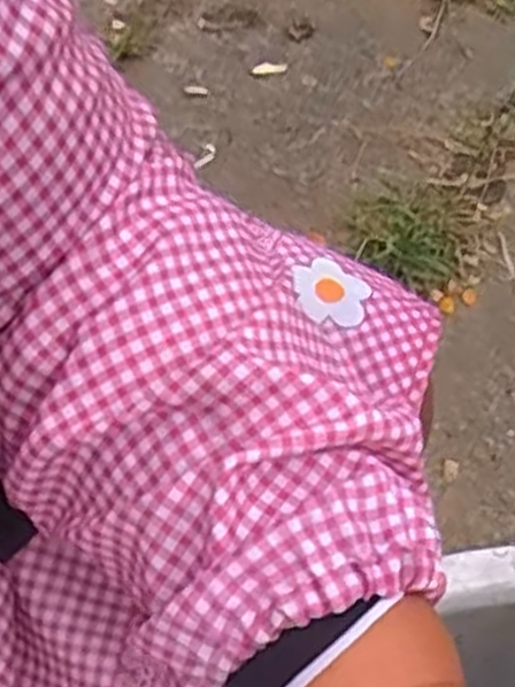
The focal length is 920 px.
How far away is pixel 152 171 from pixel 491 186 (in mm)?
838

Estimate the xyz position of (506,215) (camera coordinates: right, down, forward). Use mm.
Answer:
(288, -148, 1060)

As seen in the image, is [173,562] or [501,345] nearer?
[173,562]

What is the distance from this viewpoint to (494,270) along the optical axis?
3.315 feet

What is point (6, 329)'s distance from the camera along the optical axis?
29.5 centimetres

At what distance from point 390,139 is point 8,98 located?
0.96m

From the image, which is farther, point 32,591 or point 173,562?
point 32,591

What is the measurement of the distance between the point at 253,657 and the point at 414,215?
0.87 m

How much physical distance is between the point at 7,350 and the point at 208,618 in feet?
0.35

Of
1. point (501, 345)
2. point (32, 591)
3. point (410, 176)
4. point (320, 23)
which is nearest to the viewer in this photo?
point (32, 591)

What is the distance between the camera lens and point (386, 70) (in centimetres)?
125.2

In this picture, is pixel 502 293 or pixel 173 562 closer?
pixel 173 562

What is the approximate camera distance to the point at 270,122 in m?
1.20

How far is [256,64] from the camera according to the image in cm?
127.2

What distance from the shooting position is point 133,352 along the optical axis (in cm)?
27.9

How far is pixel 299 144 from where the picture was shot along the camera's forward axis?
1.16 metres

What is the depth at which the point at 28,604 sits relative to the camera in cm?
35.4

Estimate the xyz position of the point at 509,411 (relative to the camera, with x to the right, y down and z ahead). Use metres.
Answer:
(0.251, 0.068, 0.900)

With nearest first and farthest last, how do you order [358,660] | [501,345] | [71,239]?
[358,660] < [71,239] < [501,345]

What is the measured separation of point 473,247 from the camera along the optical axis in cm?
102.9

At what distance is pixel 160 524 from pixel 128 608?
11.5 cm

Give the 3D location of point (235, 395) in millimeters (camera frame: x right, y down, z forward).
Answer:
(-6, 15, 265)

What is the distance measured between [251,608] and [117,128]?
0.505 feet
